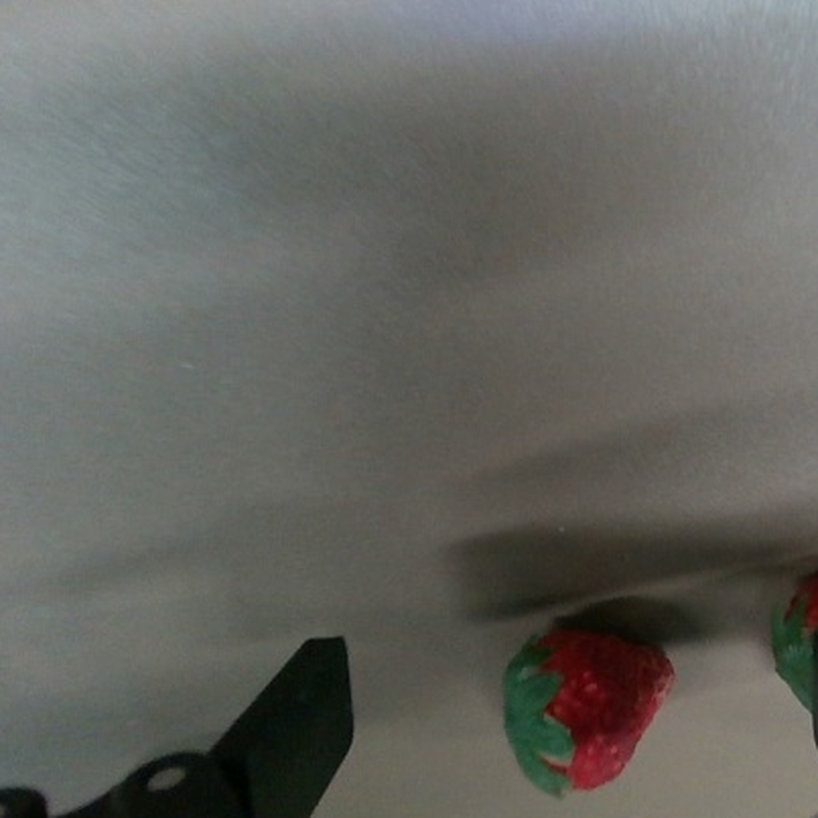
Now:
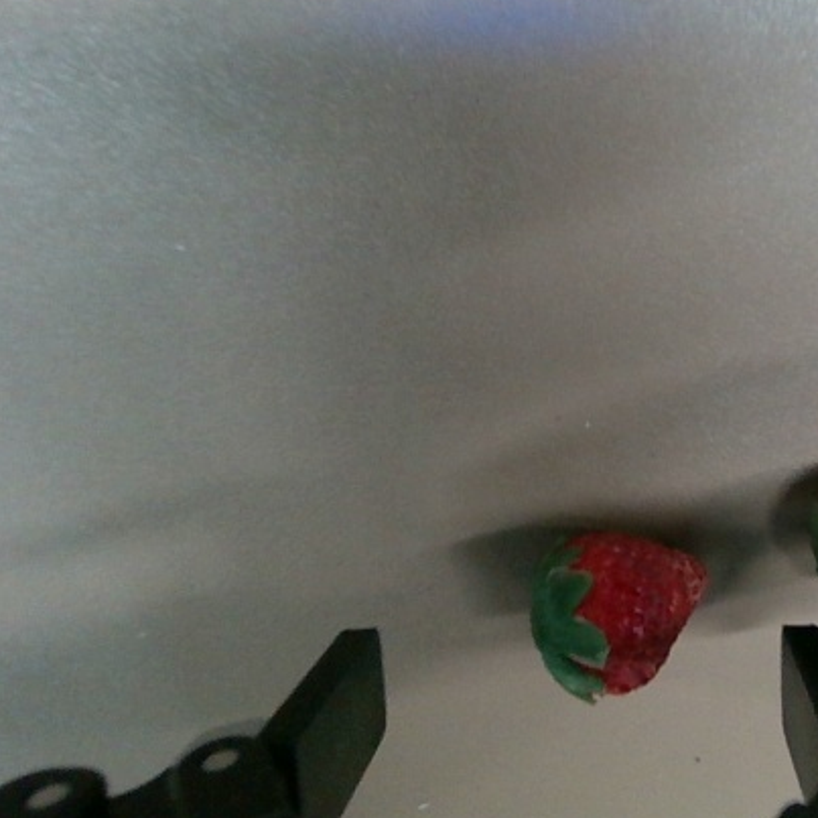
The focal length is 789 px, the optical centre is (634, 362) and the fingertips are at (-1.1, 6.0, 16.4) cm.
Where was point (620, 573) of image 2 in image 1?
[586, 674]
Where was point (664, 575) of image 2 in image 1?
[630, 675]
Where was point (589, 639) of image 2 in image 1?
[556, 738]
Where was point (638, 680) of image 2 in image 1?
[604, 777]
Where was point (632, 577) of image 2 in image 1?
[598, 678]
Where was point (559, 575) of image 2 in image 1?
[530, 675]
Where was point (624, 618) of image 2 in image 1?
[589, 718]
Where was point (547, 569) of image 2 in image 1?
[518, 668]
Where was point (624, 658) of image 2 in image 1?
[590, 756]
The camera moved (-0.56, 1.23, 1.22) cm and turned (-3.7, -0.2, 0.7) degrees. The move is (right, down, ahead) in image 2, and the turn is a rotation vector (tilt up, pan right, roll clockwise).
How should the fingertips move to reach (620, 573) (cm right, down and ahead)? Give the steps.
In image 1: (586, 674)
Lens distortion: small
Without the rotation = (586, 674) rotated by (3.7, 0.2, -0.7) degrees = (593, 617)
Disparity in y = 617 - 573 = 44 px
Pixels from centre = 617 - 362 = 255 px
Depth = (focal length × move down - pixels from centre × move ahead) / disparity = (789 × 1.23 - 255 × 1.22) / 44 = (970.47 - 311.1) / 44 = 659.37 / 44 = 15.0 cm
Right of the camera = (x - centre x) × depth / focal length = (620 - 634) × 15.0 / 789 = -0.3 cm
Down from the camera = (y - centre y) × depth / focal length = (573 - 362) × 15.0 / 789 = 4.0 cm
Offset = (right, down, depth) - fingertips = (-0.3, 4.0, 15.0) - (-1.1, 6.0, 16.4) = (0.8, -2.0, -1.4) cm
Is that point where the fingertips would close? no
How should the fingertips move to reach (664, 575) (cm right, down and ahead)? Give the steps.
In image 1: (630, 675)
Lens distortion: small
Without the rotation = (630, 675) rotated by (3.7, 0.2, -0.7) degrees = (636, 617)
Disparity in y = 617 - 575 = 42 px
Pixels from centre = 617 - 362 = 255 px
Depth = (focal length × move down - pixels from centre × move ahead) / disparity = (789 × 1.23 - 255 × 1.22) / 42 = (970.47 - 311.1) / 42 = 659.37 / 42 = 15.7 cm
Right of the camera = (x - centre x) × depth / focal length = (664 - 634) × 15.7 / 789 = 0.6 cm
Down from the camera = (y - centre y) × depth / focal length = (575 - 362) × 15.7 / 789 = 4.2 cm
Offset = (right, down, depth) - fingertips = (0.6, 4.2, 15.7) - (-1.1, 6.0, 16.4) = (1.7, -1.8, -0.7) cm
Is that point where the fingertips would close? maybe
